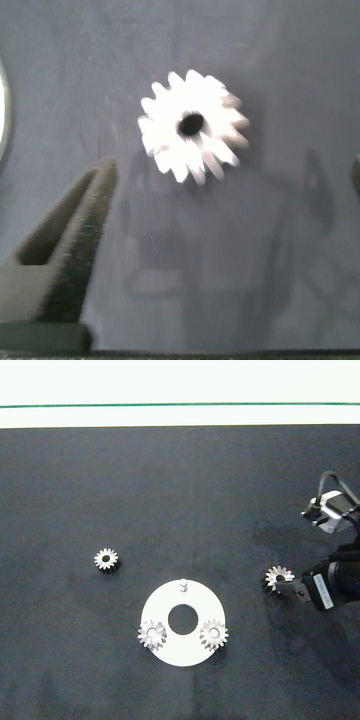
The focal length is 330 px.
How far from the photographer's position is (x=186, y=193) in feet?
0.622

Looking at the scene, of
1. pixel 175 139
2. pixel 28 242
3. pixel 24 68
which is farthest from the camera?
pixel 24 68

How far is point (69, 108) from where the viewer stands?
0.611ft

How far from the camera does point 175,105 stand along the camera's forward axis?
156 mm

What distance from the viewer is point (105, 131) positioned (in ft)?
0.612

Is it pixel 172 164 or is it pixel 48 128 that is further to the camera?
pixel 48 128

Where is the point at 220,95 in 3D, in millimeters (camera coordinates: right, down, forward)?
(20, -40, 154)

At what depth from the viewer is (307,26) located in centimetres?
16.4

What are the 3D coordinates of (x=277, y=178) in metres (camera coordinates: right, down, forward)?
(0.056, -0.001, 0.182)

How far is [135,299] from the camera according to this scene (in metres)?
0.207

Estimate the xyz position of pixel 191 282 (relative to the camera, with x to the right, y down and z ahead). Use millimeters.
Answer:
(7, 63, 201)

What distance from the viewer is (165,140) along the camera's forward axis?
0.159 meters

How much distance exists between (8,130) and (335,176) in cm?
18.8

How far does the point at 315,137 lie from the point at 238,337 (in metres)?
0.134

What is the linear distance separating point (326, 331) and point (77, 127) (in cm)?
19.6

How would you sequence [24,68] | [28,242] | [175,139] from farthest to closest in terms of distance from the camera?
1. [24,68]
2. [175,139]
3. [28,242]

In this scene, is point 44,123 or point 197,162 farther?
point 44,123

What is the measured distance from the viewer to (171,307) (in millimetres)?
206

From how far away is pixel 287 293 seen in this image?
0.642 ft

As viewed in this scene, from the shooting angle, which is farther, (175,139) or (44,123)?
(44,123)

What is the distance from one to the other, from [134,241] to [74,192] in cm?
10.2

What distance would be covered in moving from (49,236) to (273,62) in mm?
140

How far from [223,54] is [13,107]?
12.1 centimetres
